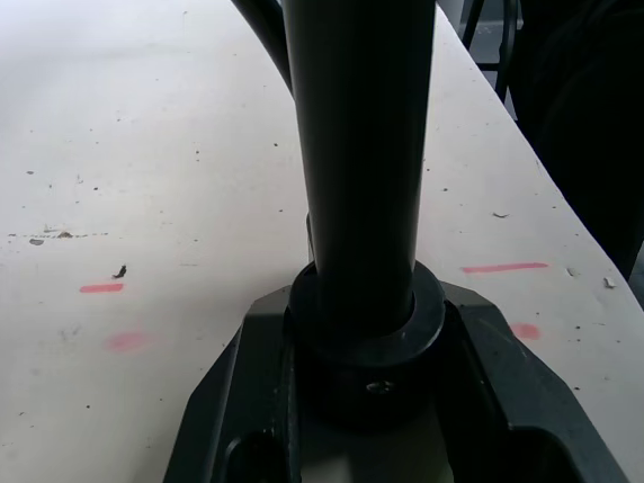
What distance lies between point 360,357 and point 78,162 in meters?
0.138

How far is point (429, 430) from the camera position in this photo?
0.085 meters

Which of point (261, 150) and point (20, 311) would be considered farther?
point (261, 150)

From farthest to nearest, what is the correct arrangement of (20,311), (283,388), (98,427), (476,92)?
(476,92), (20,311), (98,427), (283,388)

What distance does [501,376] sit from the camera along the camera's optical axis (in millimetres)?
62

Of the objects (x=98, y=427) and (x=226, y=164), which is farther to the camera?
(x=226, y=164)

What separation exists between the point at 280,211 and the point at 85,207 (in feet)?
0.208

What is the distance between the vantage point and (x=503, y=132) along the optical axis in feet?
0.552

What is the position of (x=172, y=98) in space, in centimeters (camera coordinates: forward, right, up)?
(18.8, -6.4, 6.1)

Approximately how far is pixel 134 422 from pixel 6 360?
0.038m

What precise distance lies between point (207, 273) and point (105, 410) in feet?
0.133

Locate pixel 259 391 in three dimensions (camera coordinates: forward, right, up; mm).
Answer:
(60, -9, -21)

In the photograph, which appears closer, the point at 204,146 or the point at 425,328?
the point at 425,328

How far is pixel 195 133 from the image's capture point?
0.547 ft

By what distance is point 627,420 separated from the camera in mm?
87

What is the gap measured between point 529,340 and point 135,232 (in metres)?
0.110

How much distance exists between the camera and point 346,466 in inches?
3.21

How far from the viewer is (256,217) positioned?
0.430 feet

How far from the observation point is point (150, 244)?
0.409 ft

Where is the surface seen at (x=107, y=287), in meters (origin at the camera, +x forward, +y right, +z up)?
(0.113, -0.056, -0.012)

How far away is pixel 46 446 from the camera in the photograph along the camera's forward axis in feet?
0.277

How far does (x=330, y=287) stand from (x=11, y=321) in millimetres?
87

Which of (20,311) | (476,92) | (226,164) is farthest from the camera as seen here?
(476,92)
